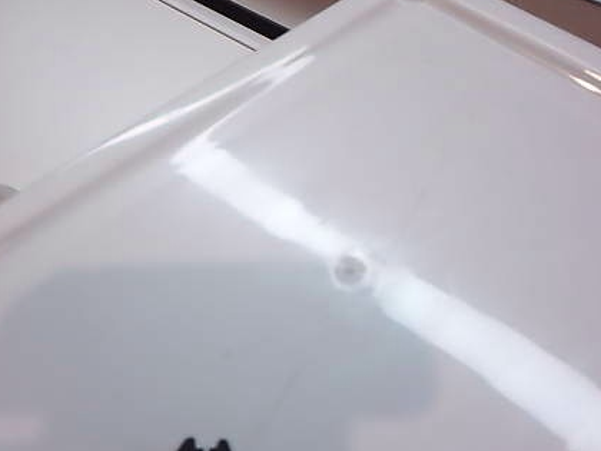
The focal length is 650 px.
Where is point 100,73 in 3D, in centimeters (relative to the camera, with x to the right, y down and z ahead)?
(-13.2, -10.1, 42.5)

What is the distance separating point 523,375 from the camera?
0.481 feet

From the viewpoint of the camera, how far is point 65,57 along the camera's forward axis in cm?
43.9

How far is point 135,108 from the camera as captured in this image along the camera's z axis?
15.75 inches

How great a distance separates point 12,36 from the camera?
1.514 ft

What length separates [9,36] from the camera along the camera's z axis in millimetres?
462

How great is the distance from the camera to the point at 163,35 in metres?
0.443

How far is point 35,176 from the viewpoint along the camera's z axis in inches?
14.68

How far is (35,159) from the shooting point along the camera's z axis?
38.1 centimetres

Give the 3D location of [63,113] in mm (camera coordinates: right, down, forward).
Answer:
(-150, -71, 404)

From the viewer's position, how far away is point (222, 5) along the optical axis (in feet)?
1.499
